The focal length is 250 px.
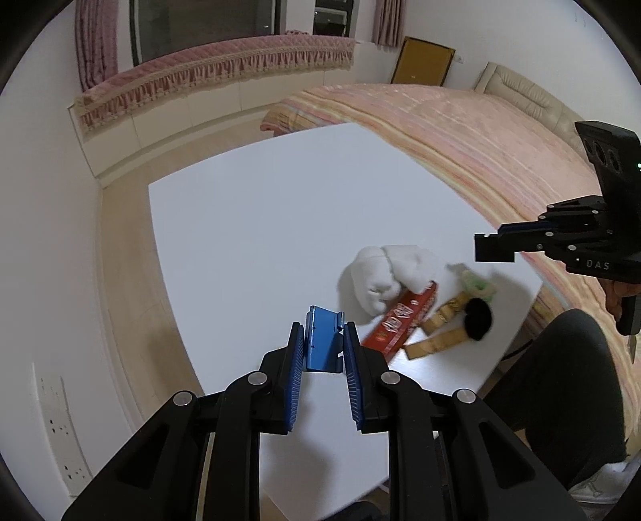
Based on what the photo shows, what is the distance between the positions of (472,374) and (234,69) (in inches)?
64.91

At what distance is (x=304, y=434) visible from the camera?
12.9 centimetres

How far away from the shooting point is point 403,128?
571 mm

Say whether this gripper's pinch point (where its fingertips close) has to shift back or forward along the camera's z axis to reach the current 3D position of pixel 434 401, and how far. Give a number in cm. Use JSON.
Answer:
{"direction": "back", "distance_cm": 6.0}

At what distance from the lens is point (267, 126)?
0.79m

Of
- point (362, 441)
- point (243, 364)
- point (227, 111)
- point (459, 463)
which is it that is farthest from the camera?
point (227, 111)

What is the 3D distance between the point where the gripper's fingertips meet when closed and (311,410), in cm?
5.4

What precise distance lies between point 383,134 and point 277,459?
68.0 cm

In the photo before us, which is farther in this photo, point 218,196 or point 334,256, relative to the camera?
point 218,196

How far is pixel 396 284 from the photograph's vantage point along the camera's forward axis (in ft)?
0.54

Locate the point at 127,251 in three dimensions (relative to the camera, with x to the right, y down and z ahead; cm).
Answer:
(-78.4, -8.0, 75.6)

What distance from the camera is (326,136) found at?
1.089 feet

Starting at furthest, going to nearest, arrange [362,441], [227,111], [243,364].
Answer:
[227,111] > [243,364] > [362,441]

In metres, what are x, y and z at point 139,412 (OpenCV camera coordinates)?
(-0.516, 0.394, 0.459)

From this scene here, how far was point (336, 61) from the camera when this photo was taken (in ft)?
4.36

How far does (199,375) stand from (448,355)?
0.597 feet

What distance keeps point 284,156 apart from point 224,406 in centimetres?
29.9

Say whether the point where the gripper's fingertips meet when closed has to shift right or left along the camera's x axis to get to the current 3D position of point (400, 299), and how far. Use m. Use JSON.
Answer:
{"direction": "right", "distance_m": 0.056}

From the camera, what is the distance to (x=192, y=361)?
147mm

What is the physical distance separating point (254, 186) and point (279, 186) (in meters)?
0.03

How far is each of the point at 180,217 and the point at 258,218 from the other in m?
0.09

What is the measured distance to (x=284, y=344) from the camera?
0.533ft

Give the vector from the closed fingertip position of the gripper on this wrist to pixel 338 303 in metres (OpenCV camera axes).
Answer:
(0.011, -0.011, 0.052)

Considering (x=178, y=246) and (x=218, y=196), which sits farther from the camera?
(x=218, y=196)

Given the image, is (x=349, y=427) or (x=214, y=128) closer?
(x=349, y=427)

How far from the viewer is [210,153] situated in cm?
116.5

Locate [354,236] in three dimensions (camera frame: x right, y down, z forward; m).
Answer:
(0.029, -0.032, 0.222)
